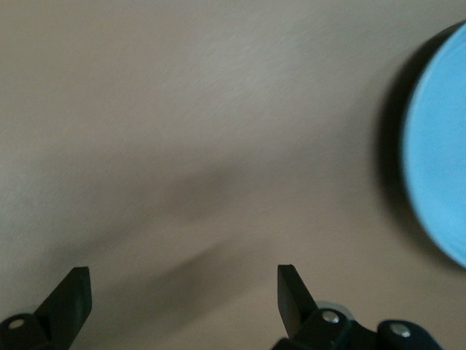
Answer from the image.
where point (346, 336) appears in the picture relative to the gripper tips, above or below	below
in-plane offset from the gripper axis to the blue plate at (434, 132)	right 17.6cm, then up 6.8cm
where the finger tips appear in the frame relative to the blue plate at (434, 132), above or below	below
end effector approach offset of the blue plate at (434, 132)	6.8cm
